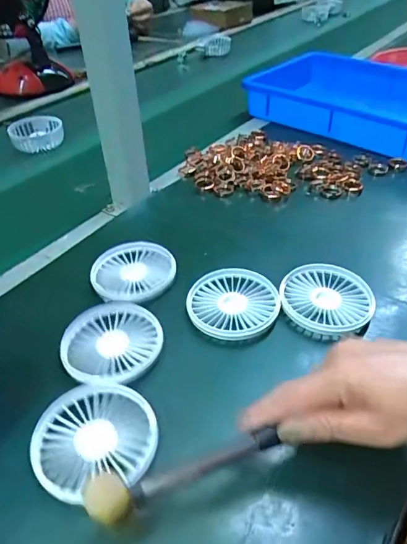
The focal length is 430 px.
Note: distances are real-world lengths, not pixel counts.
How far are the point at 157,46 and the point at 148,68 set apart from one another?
0.647 ft

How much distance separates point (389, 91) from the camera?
78.9cm

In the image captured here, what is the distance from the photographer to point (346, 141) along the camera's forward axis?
68.8 cm

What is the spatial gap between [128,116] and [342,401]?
380mm

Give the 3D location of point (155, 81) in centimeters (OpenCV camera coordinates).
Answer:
(-11.2, -44.5, 101.2)

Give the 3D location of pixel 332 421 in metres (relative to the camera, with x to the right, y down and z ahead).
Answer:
(0.080, 0.092, 0.268)

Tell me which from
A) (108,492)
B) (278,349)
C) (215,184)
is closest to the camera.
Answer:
(108,492)

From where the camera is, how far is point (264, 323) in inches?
15.68

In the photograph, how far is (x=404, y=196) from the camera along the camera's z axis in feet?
1.915

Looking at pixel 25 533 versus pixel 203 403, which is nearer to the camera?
pixel 25 533

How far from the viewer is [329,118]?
664 millimetres

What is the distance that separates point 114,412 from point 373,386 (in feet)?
0.635

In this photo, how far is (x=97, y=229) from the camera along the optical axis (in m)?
0.513

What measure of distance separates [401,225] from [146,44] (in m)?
0.916

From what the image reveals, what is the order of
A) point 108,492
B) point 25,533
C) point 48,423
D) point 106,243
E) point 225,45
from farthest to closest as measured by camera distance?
point 225,45
point 106,243
point 48,423
point 25,533
point 108,492

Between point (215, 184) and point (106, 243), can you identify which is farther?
point (215, 184)

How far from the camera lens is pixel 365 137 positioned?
0.658 m

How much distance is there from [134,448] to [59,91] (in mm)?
744

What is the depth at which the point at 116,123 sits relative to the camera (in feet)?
1.626

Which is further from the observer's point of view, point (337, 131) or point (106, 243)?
point (337, 131)

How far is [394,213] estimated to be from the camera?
0.550 metres

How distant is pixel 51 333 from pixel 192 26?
945mm

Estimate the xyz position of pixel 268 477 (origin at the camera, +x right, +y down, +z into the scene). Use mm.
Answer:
(48, 150, 316)
